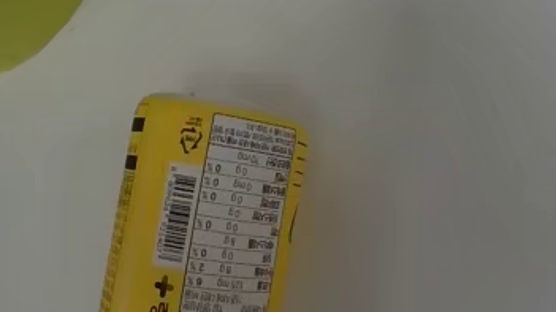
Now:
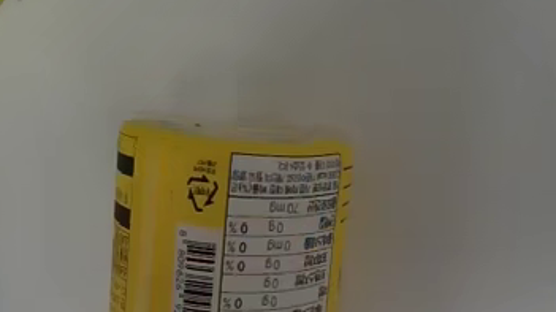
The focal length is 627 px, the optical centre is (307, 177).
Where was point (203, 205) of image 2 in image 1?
[190, 148]
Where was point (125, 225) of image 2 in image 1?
[132, 168]
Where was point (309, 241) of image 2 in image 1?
[266, 188]
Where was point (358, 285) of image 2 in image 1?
[311, 257]
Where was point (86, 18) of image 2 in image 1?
[121, 45]
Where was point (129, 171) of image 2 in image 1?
[140, 128]
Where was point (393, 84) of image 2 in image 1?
[348, 100]
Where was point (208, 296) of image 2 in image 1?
[186, 217]
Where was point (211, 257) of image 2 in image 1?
[192, 187]
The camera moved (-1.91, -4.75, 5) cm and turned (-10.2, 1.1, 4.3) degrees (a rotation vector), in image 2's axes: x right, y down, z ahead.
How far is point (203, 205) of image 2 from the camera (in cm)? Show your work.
In image 1: (190, 148)
Lens distortion: small
Corrected for the turn = (190, 148) rotated by (10.2, -1.1, -4.3) degrees = (168, 43)
Shift in y = 43 - 205 = -162 px
Pixels from centre = 43 - 177 = -134 px
Depth = (focal length * move down - pixels from centre * move ahead) / shift = (627 * (-4.75) - (-134) * 5) / (-162) = (-2978.25 - (-670)) / (-162) = -2308.25 / (-162) = 14.2 cm
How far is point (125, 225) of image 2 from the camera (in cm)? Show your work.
In image 1: (132, 168)
Lens distortion: small
Corrected for the turn = (132, 168) rotated by (10.2, -1.1, -4.3) degrees = (111, 69)
Shift in y = 69 - 225 = -156 px
Pixels from centre = 69 - 177 = -108 px
Depth = (focal length * move down - pixels from centre * move ahead) / shift = (627 * (-4.75) - (-108) * 5) / (-156) = (-2978.25 - (-540)) / (-156) = -2438.25 / (-156) = 15.6 cm
